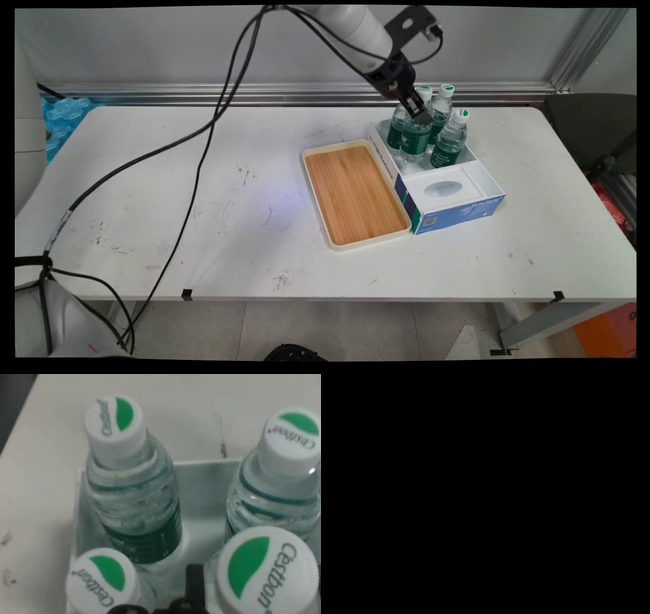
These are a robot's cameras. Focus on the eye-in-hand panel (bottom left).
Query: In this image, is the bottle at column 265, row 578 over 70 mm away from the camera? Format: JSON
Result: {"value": true}
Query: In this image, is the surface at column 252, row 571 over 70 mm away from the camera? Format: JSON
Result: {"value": true}
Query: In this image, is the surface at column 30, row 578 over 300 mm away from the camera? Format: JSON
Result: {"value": true}
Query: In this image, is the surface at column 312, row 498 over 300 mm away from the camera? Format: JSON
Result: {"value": false}
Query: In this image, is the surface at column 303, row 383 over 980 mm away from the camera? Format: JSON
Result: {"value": false}
